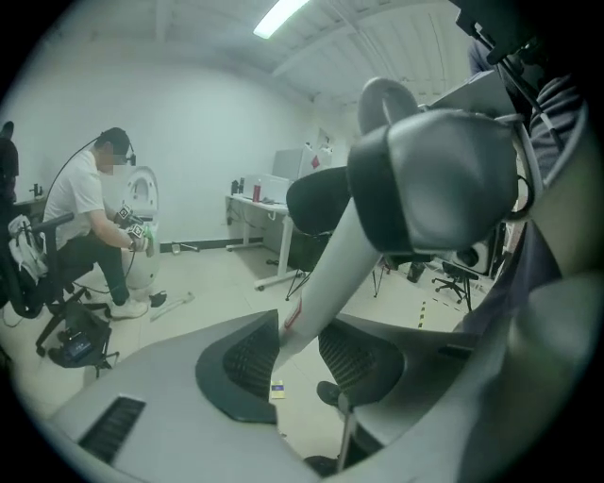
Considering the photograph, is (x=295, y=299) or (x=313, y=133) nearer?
(x=295, y=299)

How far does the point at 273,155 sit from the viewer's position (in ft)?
6.366

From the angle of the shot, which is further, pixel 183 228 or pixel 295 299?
pixel 183 228

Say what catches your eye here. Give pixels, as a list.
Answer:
- crouching person (95,218)
- yellow scrap (278,387)

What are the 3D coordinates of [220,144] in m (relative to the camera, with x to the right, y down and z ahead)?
(-0.952, -1.145, 1.451)

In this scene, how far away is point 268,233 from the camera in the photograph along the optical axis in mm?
2146

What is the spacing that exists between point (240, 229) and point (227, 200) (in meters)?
0.463

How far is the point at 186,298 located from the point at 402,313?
1.979 metres

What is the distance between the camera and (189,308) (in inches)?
32.76

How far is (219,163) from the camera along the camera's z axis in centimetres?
153.2

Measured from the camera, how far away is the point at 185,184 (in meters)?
1.362

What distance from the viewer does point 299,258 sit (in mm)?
1627

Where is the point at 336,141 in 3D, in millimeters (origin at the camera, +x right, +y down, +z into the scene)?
(787, -1954, 2513)

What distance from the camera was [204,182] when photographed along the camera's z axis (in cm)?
149.8

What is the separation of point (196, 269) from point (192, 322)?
2.278 feet

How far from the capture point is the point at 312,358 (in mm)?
710

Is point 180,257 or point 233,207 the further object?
point 233,207

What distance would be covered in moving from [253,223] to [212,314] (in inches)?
56.36
